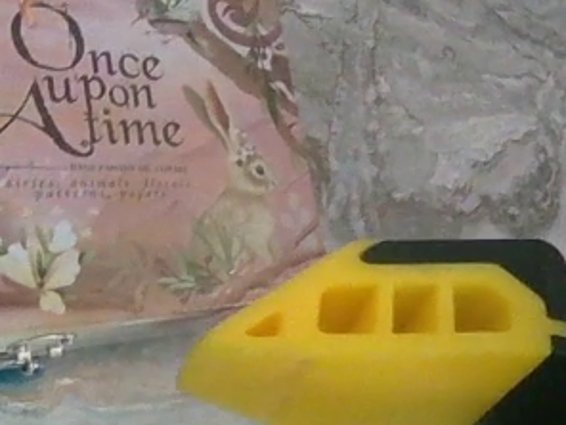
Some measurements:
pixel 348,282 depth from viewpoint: 5.3 inches
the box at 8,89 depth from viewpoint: 11.0 inches
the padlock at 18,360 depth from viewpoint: 11.1 inches
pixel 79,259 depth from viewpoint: 10.8 inches
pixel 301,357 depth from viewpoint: 5.1 inches
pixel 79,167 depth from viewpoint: 11.3 inches
